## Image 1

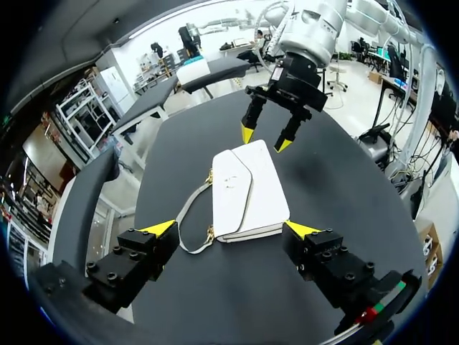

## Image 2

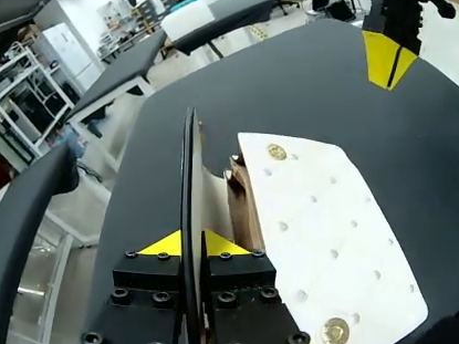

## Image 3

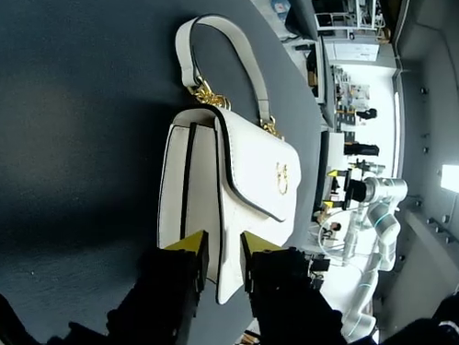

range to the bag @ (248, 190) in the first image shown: 10.5 inches.
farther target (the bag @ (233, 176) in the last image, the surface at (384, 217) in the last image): The surface at (384, 217) in the last image.
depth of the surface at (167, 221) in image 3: 5.2 inches.
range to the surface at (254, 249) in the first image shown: 10.0 inches.
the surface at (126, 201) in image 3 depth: 4.7 inches.
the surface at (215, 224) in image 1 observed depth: 10.1 inches.
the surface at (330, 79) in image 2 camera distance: 15.7 inches.
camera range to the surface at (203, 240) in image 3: 3.8 inches.
